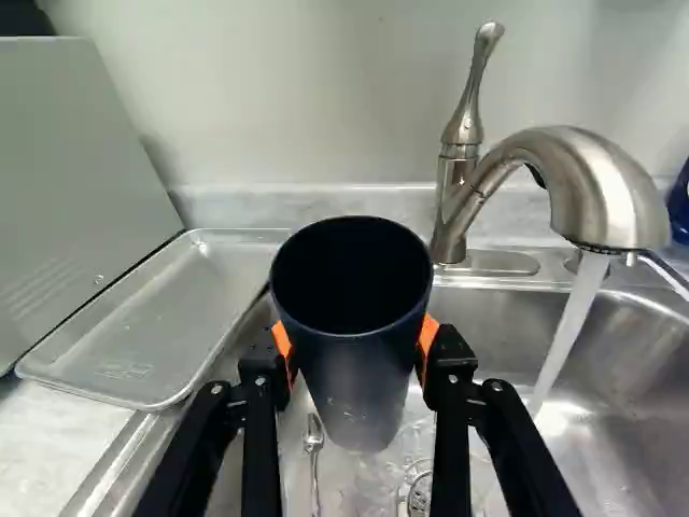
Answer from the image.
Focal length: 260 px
the point at (309, 417) z-depth ... 399 mm
less depth (the point at (619, 347) vs the point at (172, 77)) ... The point at (619, 347)
the point at (80, 283) z-depth ... 321 mm
